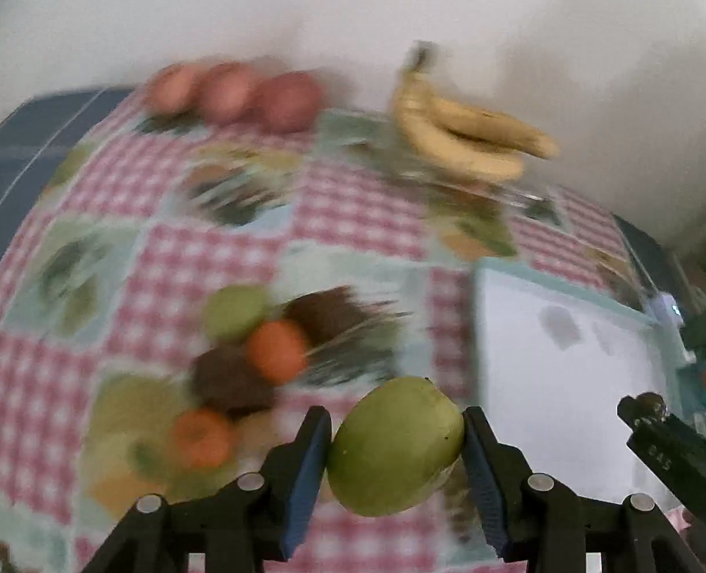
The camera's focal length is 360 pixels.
[request] With pixel (422, 387) as zero, what's the depth of pixel (344, 241)? (Unit: cm) Just the number.
[reply] 20.1
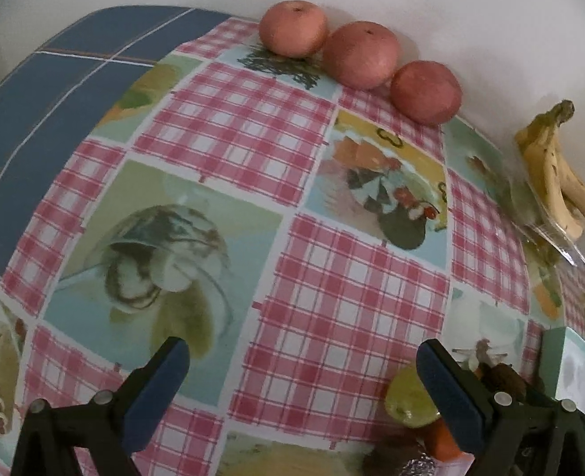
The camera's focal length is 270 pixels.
[request] With pixel (464, 424) as zero, what's the depth of pixel (269, 266)? (Unit: cm) Just the number.
[reply] 9.3
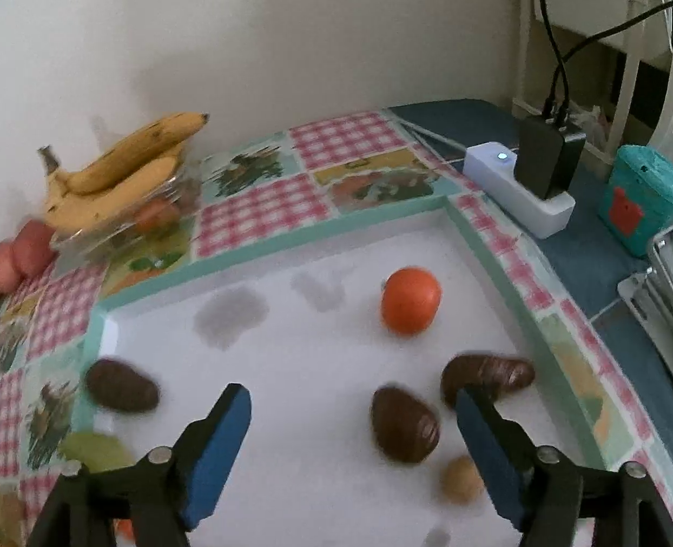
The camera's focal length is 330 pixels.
[request] With pixel (86, 446) as zero, what's the depth of pixel (156, 399)? (Unit: cm) Just the number.
[reply] 5.6
